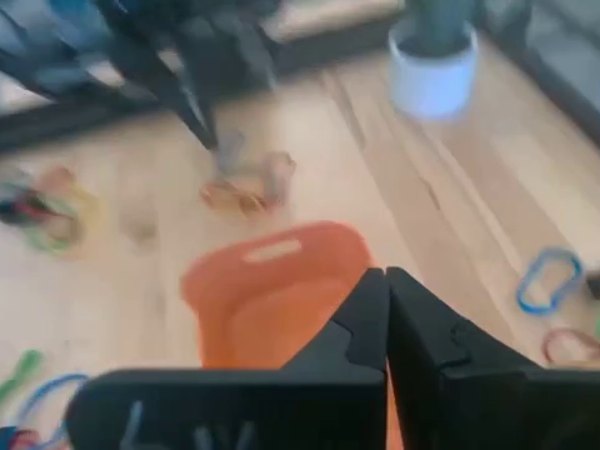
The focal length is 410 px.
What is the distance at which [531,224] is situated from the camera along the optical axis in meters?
0.370

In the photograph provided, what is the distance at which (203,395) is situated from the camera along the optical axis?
3.6 cm

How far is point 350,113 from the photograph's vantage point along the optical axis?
496 millimetres

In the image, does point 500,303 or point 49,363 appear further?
point 49,363

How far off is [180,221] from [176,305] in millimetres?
96

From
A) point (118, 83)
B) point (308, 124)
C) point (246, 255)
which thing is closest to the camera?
point (246, 255)

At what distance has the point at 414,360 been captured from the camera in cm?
7.0

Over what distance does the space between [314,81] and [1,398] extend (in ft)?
1.530

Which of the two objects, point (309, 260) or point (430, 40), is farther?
point (430, 40)

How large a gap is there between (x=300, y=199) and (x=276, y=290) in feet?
0.372

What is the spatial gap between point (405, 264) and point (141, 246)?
0.873 feet

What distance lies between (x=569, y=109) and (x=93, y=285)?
542mm

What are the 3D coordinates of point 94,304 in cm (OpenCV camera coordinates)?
(-19.3, 7.5, 40.1)

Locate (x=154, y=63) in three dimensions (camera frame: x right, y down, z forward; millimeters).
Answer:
(-95, -106, 275)

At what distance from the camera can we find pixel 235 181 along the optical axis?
463 millimetres

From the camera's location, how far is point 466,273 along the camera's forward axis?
35.5cm

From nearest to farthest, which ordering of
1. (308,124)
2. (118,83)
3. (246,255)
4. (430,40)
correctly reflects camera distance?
(246,255) → (430,40) → (308,124) → (118,83)

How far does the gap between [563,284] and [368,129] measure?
10.39 inches

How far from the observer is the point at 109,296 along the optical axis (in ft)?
1.323

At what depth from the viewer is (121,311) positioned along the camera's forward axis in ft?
1.283

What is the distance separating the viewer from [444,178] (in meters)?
0.418

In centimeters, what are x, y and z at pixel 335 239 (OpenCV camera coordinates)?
(2.9, 1.1, 32.2)

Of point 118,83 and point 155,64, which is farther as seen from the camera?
point 118,83
